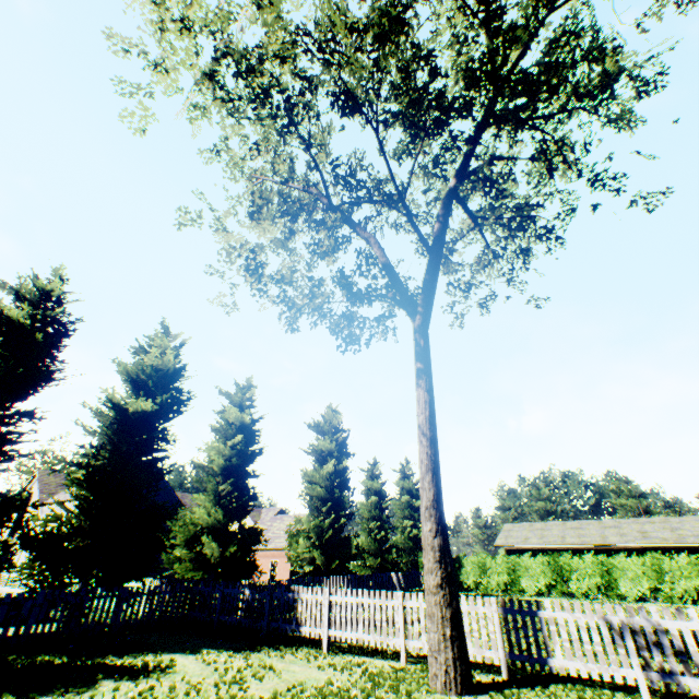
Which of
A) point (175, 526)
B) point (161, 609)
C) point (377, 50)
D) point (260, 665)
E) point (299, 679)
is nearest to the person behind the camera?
point (299, 679)

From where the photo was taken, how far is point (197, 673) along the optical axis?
298 inches

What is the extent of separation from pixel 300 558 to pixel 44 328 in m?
20.4

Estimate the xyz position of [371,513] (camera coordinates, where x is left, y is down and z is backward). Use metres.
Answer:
(-1.99, 14.62, -31.09)

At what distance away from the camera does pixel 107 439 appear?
14570 mm

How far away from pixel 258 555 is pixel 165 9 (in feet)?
162

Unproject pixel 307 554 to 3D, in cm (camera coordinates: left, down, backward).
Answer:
(292, 1420, -2423)

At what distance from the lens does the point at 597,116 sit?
13484 millimetres

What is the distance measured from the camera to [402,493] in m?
38.7

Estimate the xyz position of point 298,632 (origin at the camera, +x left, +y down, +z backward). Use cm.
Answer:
(154, 862, -1062)

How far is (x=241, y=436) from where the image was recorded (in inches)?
799

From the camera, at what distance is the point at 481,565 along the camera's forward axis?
98.6ft

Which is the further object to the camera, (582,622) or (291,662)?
(291,662)

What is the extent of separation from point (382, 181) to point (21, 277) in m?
14.8

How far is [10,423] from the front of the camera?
1260 centimetres

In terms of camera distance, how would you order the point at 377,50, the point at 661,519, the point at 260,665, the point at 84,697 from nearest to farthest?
the point at 84,697 < the point at 260,665 < the point at 377,50 < the point at 661,519

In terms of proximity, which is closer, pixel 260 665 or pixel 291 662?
pixel 260 665

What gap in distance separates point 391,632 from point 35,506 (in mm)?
12358

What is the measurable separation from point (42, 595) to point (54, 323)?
996 cm

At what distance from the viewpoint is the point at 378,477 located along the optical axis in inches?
1315

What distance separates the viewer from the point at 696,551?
85.1ft

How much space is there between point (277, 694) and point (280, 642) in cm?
505

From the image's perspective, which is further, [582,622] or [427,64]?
[427,64]
